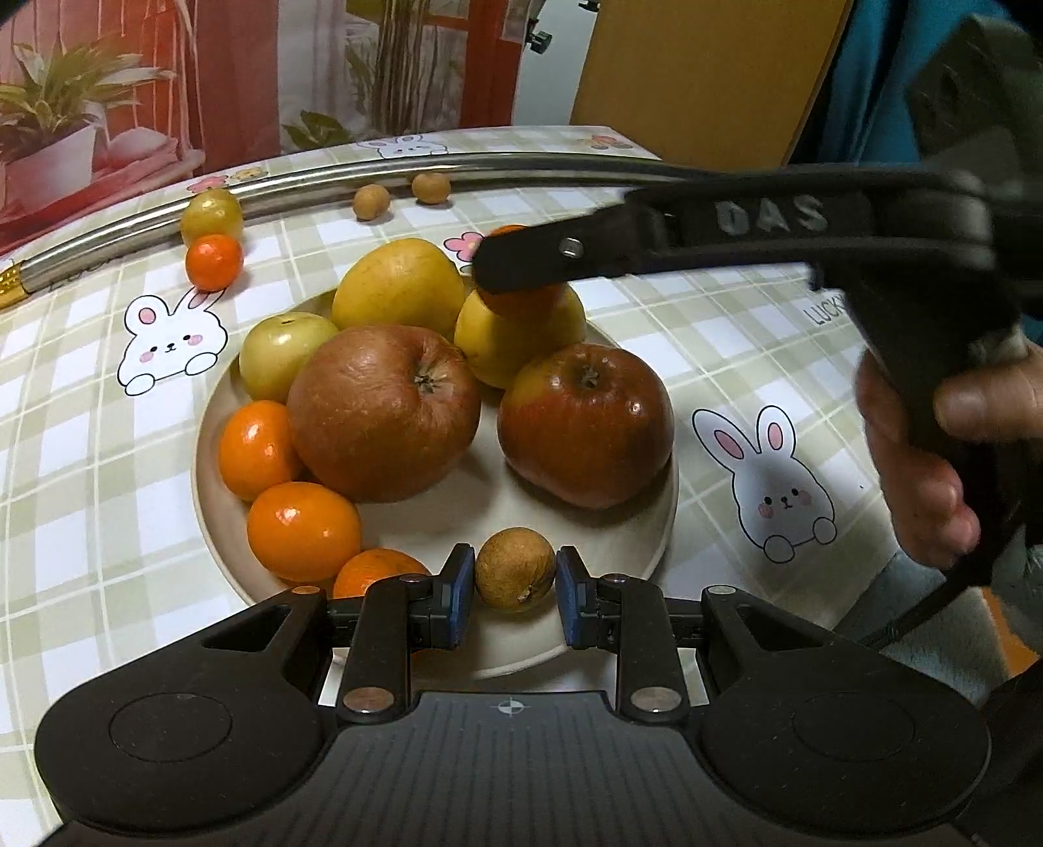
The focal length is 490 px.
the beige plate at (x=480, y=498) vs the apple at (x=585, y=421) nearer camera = apple
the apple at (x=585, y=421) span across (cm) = 6
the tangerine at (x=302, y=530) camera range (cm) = 14
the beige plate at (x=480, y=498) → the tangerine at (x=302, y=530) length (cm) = 8
